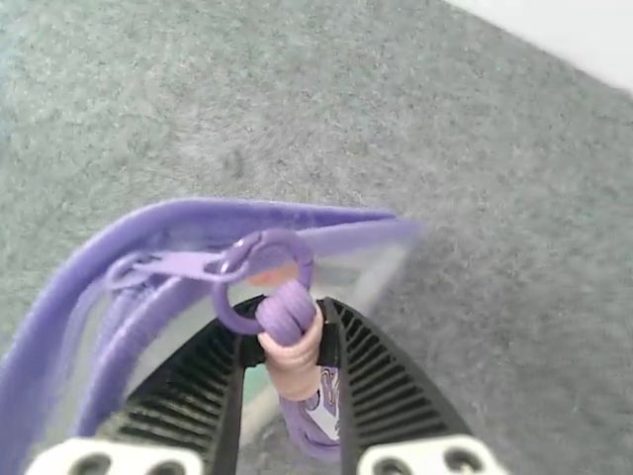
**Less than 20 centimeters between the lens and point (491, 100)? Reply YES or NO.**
NO

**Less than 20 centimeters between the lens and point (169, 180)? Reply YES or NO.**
NO

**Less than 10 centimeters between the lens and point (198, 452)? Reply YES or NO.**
YES

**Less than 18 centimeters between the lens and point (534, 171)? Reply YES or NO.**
NO

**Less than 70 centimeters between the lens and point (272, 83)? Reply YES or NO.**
YES

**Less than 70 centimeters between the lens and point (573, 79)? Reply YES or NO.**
YES

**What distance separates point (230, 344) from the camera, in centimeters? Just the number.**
11.3

